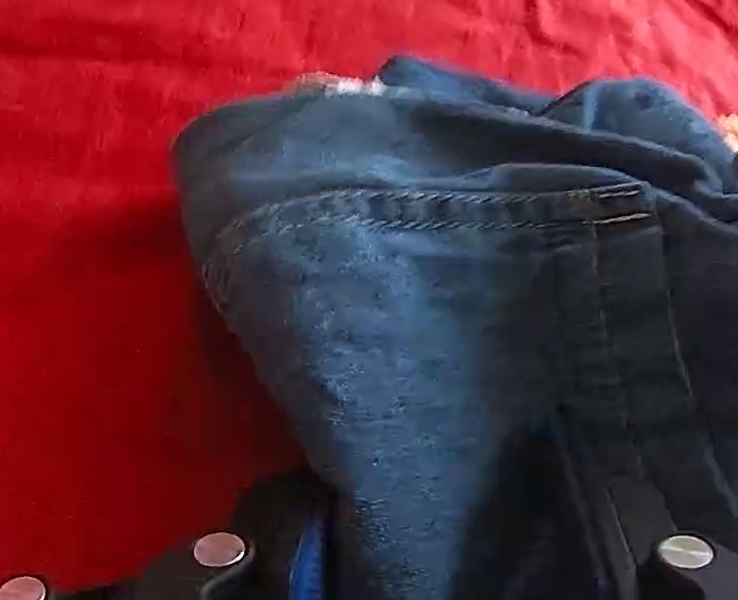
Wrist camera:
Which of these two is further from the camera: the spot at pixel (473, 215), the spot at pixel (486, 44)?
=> The spot at pixel (486, 44).
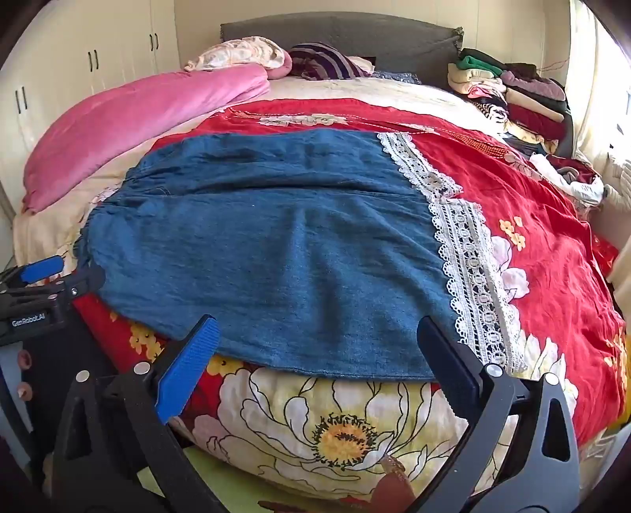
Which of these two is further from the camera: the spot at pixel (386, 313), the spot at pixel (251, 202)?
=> The spot at pixel (251, 202).
